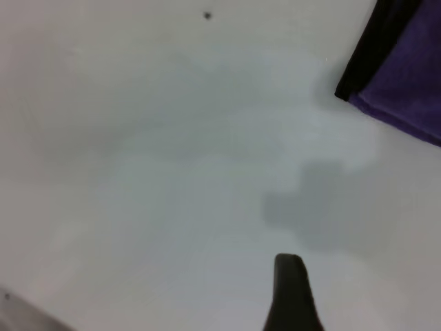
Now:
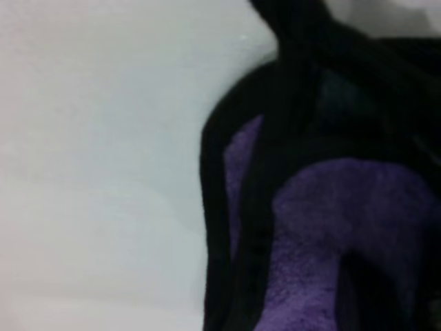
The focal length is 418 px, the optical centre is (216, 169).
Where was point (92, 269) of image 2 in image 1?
[290, 82]
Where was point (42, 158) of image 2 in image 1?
out of view
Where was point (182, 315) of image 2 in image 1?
[340, 125]
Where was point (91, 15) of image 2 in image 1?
out of view
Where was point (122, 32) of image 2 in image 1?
out of view
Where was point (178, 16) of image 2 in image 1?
out of view
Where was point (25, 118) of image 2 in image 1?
out of view
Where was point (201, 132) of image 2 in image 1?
out of view
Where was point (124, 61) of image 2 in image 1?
out of view
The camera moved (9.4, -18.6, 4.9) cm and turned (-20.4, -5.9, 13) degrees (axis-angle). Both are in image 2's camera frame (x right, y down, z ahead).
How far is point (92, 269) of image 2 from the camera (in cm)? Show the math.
Match in image 1: (290, 82)
Lens distortion: small
With the camera's turn undone = (290, 82) rotated by (20.4, 5.9, -13) degrees = (307, -121)
Parallax in y = -121 - 269 = -390 px
Pixels from centre = -121 - 169 = -290 px
Depth = (focal length * move down - pixels from centre * move ahead) / parallax = (418 * (-18.6) - (-290) * 4.9) / (-390) = (-7774.8 - (-1421)) / (-390) = -6353.8 / (-390) = 16.3 cm
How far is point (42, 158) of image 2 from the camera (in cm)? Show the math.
Match in image 1: out of view, so can't triangulate
Depth ≈ 13.8 cm
